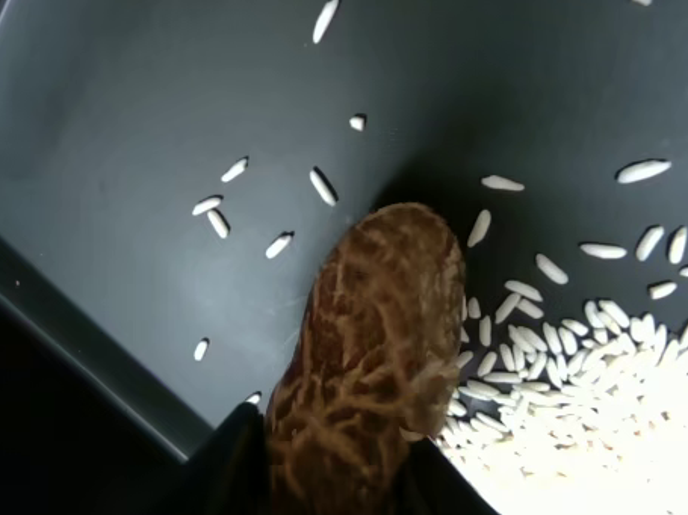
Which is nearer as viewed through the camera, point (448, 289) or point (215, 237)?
point (448, 289)

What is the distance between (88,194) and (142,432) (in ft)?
0.230

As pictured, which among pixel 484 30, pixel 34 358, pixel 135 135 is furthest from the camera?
pixel 34 358

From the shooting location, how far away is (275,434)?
76 millimetres

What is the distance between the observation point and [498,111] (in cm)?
7.7

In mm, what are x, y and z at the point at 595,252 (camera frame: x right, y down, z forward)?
(42, -1, 84)

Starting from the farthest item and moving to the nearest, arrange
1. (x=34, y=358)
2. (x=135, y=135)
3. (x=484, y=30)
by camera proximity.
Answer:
(x=34, y=358)
(x=135, y=135)
(x=484, y=30)

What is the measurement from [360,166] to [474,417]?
0.191 feet

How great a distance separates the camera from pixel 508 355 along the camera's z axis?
0.316 feet

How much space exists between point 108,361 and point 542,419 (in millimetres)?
106

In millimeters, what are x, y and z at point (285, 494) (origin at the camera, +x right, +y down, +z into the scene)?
(-9, 35, 72)

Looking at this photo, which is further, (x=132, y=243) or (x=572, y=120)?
(x=132, y=243)

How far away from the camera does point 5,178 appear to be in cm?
10.7

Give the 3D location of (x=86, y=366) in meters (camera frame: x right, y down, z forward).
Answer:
(-0.070, 0.030, 0.130)

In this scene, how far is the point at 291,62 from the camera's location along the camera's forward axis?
0.266ft

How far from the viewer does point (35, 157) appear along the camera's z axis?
0.103m

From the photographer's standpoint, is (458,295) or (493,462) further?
(493,462)

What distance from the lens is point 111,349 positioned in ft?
0.410

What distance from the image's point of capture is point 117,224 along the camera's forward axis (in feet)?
0.347

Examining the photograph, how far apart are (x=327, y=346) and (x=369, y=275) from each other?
0.042 ft

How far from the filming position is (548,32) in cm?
7.1

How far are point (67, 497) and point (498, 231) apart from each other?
0.392ft

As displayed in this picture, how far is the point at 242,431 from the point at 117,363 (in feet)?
0.211
